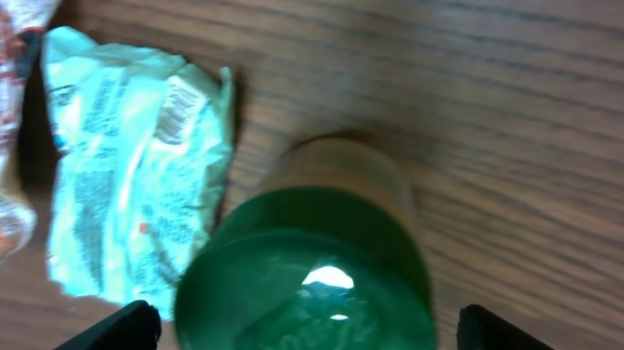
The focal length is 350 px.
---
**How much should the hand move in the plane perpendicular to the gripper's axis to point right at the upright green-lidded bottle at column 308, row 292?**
left: 0.1 centimetres, up: 2.2 centimetres

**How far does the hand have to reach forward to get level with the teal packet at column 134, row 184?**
6.3 centimetres

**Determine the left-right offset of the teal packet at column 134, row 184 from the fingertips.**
left: 7.6 centimetres

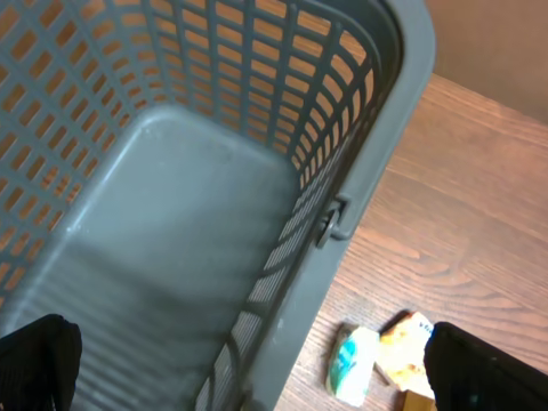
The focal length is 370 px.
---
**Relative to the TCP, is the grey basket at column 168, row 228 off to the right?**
no

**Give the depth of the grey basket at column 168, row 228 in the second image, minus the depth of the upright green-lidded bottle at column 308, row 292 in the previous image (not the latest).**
38.4 centimetres

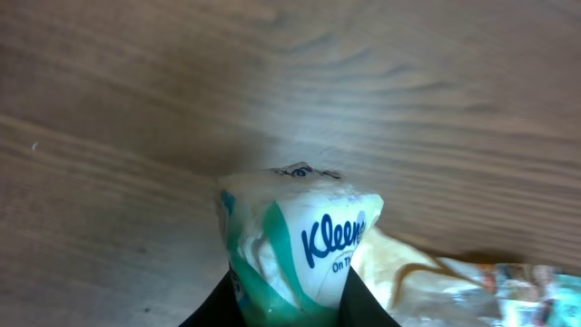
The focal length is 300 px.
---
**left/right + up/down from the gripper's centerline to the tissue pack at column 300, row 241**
right: 0.3 centimetres, up: 3.0 centimetres

